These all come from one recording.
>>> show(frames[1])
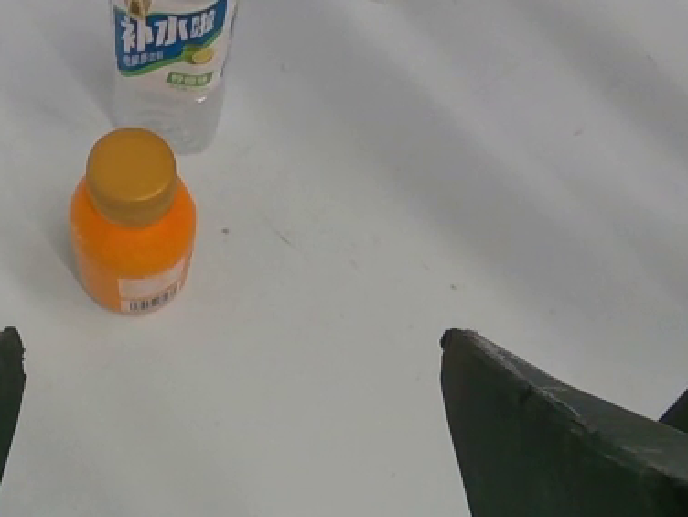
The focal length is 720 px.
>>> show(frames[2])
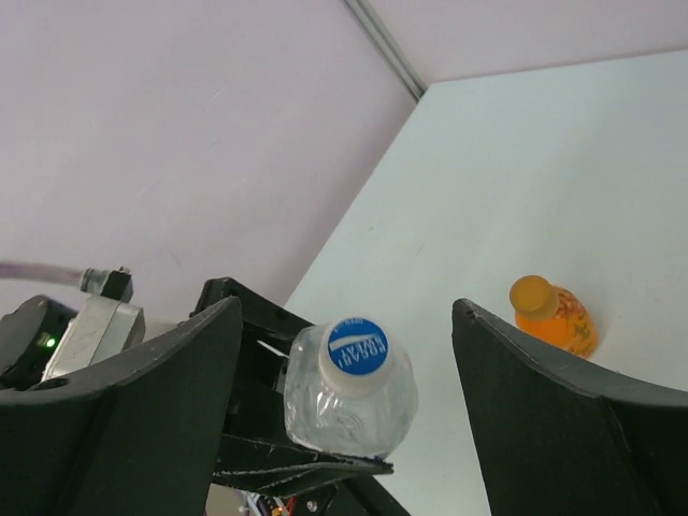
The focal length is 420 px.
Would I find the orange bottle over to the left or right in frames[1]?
left
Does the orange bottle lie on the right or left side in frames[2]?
right
